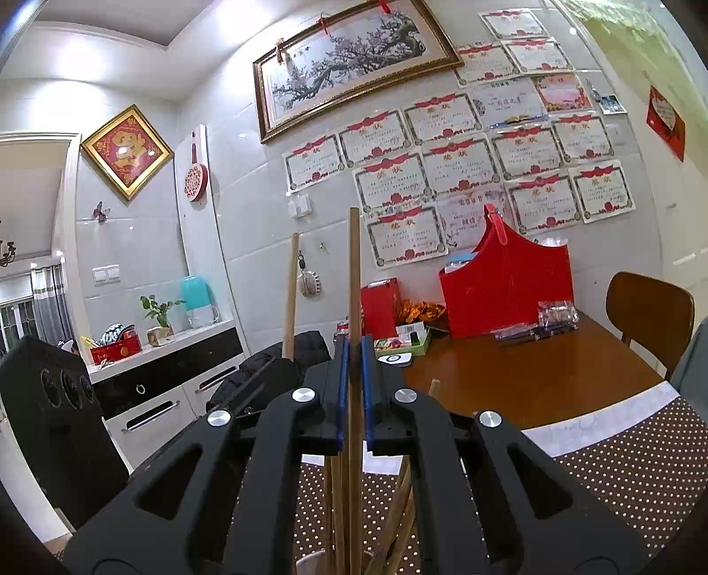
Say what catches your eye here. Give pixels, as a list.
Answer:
- pale cup (309, 562)

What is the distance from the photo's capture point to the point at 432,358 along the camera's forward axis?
2.226ft

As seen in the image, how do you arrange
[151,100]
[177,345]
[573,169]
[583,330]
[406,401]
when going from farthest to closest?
[151,100], [177,345], [573,169], [583,330], [406,401]

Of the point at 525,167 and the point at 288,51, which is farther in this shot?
the point at 288,51

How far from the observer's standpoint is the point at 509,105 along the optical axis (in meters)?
0.752

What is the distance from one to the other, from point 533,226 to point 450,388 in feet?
2.139

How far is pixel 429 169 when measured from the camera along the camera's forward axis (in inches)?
35.96

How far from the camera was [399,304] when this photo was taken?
3.201 ft

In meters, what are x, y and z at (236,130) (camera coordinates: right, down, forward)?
(-0.636, -0.760, 1.226)

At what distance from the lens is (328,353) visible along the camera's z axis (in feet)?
3.001

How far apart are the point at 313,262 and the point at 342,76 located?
0.833 meters

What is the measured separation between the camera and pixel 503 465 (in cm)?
4.9

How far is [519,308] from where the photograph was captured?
0.678 meters

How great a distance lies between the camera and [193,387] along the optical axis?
1.014 metres

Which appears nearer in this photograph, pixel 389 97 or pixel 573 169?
pixel 573 169

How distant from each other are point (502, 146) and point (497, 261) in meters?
0.454

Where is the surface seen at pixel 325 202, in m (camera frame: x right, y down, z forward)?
(-0.119, -0.284, 1.087)

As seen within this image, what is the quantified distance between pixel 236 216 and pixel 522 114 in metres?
1.366
